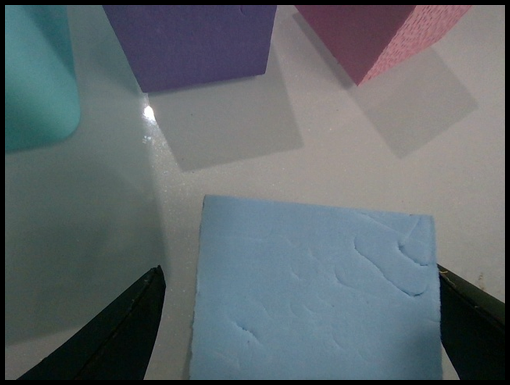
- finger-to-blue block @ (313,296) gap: 0.029 meters.
